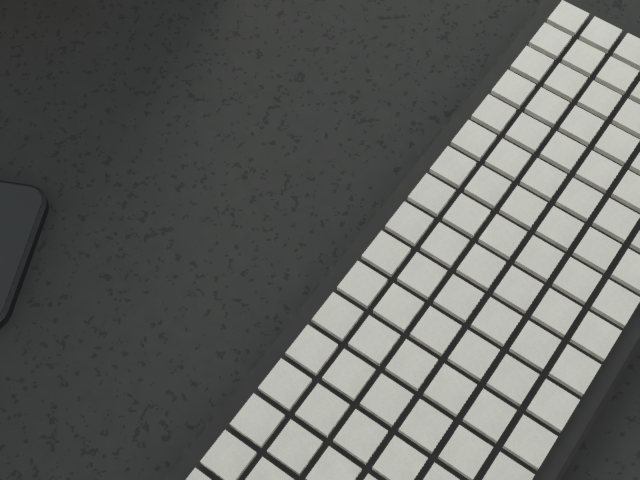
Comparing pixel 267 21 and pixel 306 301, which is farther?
pixel 267 21

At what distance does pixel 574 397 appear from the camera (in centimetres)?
38.8

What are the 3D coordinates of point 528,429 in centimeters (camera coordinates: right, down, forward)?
(8.4, 7.7, 38.2)

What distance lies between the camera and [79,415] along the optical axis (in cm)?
40.0

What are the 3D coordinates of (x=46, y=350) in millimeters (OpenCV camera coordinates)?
(-120, 49, 414)

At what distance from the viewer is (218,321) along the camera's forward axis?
0.422 m

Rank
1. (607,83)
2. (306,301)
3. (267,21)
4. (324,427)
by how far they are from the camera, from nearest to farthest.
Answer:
(324,427), (306,301), (607,83), (267,21)

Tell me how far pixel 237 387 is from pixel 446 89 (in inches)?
7.68

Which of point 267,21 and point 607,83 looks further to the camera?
point 267,21

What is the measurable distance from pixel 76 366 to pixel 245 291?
0.266 ft

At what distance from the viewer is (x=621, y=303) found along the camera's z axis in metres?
0.409

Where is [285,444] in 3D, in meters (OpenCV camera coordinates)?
(-0.014, 0.082, 0.378)

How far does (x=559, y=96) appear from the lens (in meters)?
0.467

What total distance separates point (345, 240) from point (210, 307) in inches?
2.78

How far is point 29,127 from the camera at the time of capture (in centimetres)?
47.2

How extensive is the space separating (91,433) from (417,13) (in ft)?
0.911

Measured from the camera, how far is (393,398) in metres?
0.387

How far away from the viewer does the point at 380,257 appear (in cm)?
41.9

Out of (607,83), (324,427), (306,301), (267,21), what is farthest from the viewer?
(267,21)

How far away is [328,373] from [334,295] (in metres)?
0.036

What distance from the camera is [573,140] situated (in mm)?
451

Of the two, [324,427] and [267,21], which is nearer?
[324,427]

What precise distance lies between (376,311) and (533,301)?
0.228 ft
